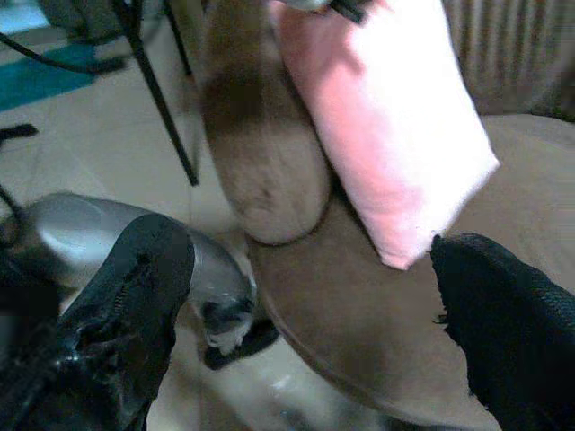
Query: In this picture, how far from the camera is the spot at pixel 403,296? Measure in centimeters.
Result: Measured from the camera, the spot at pixel 403,296 is 47.5 centimeters away.
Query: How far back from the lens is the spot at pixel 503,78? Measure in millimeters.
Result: The spot at pixel 503,78 sits 615 millimeters from the camera.
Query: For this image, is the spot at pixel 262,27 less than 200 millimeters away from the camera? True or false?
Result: false
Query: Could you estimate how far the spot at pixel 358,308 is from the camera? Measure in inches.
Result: Relative to the camera, the spot at pixel 358,308 sits at a depth of 18.9 inches.
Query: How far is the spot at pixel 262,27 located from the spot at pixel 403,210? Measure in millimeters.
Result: The spot at pixel 262,27 and the spot at pixel 403,210 are 276 millimeters apart.
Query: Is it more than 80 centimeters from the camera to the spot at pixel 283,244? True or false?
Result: false
